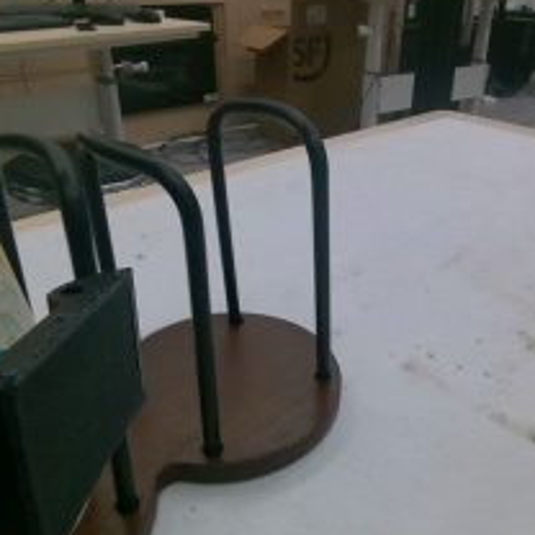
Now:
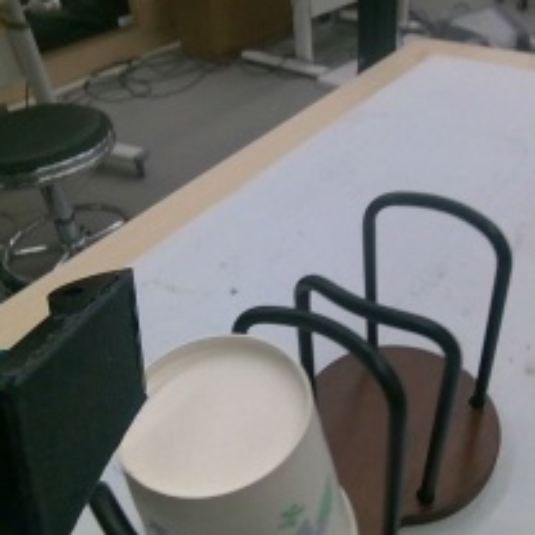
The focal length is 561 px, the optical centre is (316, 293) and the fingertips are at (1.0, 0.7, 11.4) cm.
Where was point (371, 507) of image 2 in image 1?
[145, 450]
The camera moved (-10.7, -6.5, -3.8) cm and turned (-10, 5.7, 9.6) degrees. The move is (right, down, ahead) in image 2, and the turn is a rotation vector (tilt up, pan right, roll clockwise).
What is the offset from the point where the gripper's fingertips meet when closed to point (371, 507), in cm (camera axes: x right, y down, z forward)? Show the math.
Match in image 1: (145, 450)
Lens distortion: small
Corrected for the turn = (145, 450) rotated by (10, -5.7, -9.6) degrees = (111, 383)
Shift in x = 111 − 371 = -260 px
Pixels from centre = 111 − 316 = -205 px
Depth = (focal length × move right − pixels from centre × move ahead) / shift = (561 × (-10.7) − (-205) × (-3.8)) / (-260) = (-6002.7 − 779) / (-260) = -6781.7 / (-260) = 26.1 cm
Right of the camera = (x − centre x) × depth / focal length = (371 − 316) × 26.1 / 561 = 2.6 cm
Down from the camera = (y − centre y) × depth / focal length = (507 − 293) × 26.1 / 561 = 10.0 cm
Offset = (right, down, depth) − fingertips = (2.6, 10.0, 26.1) − (1.0, 0.7, 11.4) = (1.6, 9.3, 14.7) cm
Is that point where the fingertips would close? no
